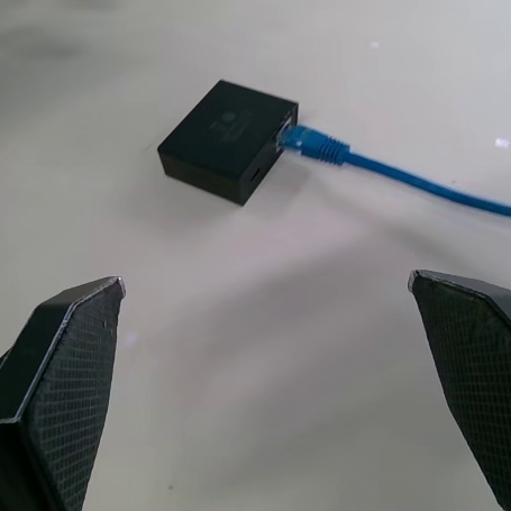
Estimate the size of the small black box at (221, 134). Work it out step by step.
Real span ≈ 4.7 cm
Edges: (184, 120), (277, 157)
Apparent span = √((277 - 184)² + (157 - 120)²) = 100 px
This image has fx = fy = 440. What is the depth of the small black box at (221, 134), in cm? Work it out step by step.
Depth = focal length · real span / apparent span = 440 · 4.7 / 100 = 20.7 cm
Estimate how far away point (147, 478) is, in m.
0.128
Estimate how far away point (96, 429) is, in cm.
7.9
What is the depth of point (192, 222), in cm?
19.6
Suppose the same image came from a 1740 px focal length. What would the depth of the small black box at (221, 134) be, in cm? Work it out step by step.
Depth = focal length · real span / apparent span = 1740 · 4.7 / 100 = 81.8 cm
